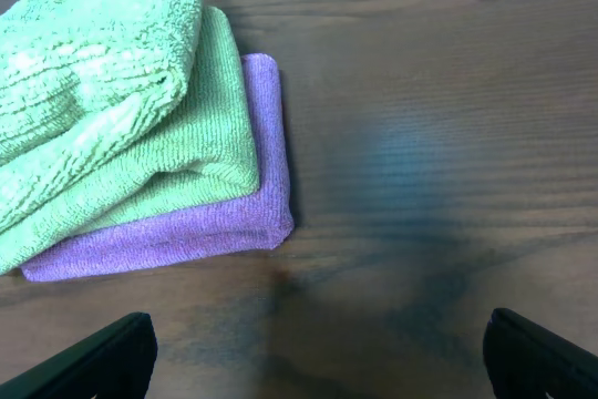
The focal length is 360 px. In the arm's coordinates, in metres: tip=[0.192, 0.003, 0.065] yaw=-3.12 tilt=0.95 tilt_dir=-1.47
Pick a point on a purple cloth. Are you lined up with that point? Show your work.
Purple cloth: at (245, 223)
Going straight down, the gripper lands at: (327, 354)
Error right in the picture: about -0.036 m
Error up in the picture: about 0.055 m
Picture right, in the arm's axes = (cos(yaw), sin(yaw)) = (cos(-3.12), sin(-3.12)) = (-1.000, -0.022)
Picture up, in the arm's axes = (-sin(yaw), cos(yaw)) = (0.022, -1.000)
Move = error right * picture right + error up * picture up = -0.036 * (-1.000, -0.022) + 0.055 * (0.022, -1.000) = (0.037, -0.054) m
Target = tip + move = (0.192, 0.003) + (0.037, -0.054) = (0.229, -0.051) m
Length of the move = sqrt(0.037^2 + (-0.054)^2) = 0.065 m
Lined up (within 0.02 m)? 0.065 >= 0.02, so no
